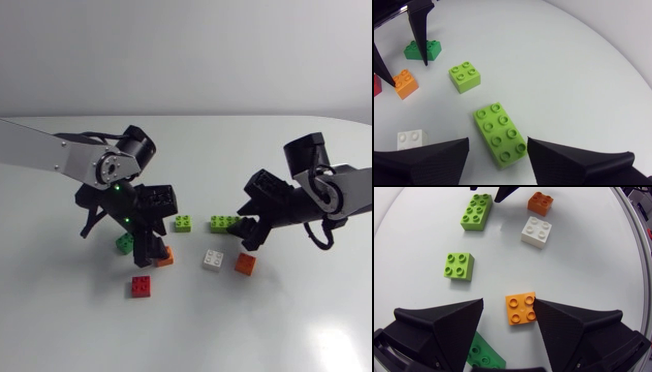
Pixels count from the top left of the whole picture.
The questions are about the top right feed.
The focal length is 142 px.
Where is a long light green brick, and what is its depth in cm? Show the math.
Position in the image: (500, 134)
Endpoints: (486, 141), (515, 126)
Apparent size = sqrt((515 - 486)^2 + (141 - 126)^2) = 33 px
Real size ≈ 3.2 cm
Distance from the camera = focal length * real size / apparent size = 142 * 3.2 / 33 = 13.8 cm
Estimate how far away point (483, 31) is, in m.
0.267
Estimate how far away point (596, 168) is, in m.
0.045
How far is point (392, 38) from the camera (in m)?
0.252
